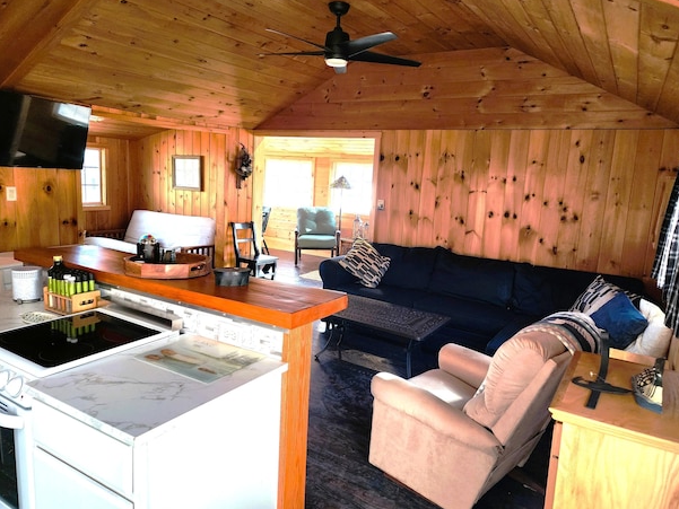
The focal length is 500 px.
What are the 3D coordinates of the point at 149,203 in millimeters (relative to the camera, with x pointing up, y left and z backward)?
(767, 2864, -7519)

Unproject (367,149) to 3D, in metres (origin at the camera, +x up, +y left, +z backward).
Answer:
(1.81, -0.49, -8.55)

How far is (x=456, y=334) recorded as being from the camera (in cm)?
419

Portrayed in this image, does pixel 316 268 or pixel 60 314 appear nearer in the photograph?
pixel 60 314

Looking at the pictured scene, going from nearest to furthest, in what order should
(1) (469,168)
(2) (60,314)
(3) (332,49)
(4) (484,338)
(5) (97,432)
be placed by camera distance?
(5) (97,432) → (2) (60,314) → (3) (332,49) → (4) (484,338) → (1) (469,168)

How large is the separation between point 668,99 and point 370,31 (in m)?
2.42

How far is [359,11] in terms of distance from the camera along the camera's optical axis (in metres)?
3.93

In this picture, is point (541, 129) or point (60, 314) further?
point (541, 129)

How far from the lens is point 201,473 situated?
146cm

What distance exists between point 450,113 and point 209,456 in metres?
4.27

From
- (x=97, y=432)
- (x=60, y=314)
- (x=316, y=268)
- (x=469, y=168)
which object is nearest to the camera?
(x=97, y=432)

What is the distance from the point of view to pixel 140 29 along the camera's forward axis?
12.4 ft

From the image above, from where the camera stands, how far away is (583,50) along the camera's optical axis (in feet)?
9.69

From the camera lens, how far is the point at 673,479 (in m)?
1.24

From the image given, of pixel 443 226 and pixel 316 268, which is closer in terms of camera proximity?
pixel 443 226

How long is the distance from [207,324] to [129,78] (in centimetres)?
347

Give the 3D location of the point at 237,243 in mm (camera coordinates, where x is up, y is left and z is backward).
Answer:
(148, 1330, -6508)

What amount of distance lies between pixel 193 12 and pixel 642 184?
3823mm

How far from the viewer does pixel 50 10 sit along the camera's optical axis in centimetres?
330

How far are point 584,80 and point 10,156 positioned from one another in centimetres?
477

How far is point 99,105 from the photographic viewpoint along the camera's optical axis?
15.8 ft

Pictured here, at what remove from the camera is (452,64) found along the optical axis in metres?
4.86

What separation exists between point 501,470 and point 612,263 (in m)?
2.75
